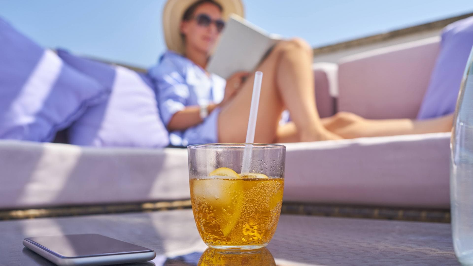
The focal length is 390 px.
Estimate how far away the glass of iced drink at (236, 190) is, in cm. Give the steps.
Edge pixels: (234, 143), (234, 249)
True span ≈ 11.1 cm
Apparent span = 249 - 143 = 106 px
Distance = focal length × true span / apparent span = 390 × 11.1 / 106 = 40.8 cm
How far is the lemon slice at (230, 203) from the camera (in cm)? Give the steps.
Edge pixels: (216, 168), (231, 231)
True span ≈ 6.7 cm
Apparent span = √((231 - 216)² + (231 - 168)²) = 65 px
Distance = focal length × true span / apparent span = 390 × 6.7 / 65 = 40.2 cm
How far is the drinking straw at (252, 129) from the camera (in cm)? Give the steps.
Edge pixels: (259, 71), (244, 175)
True span ≈ 13.0 cm
Apparent span = √((259 - 244)² + (175 - 71)²) = 105 px
Distance = focal length × true span / apparent span = 390 × 13.0 / 105 = 48.3 cm
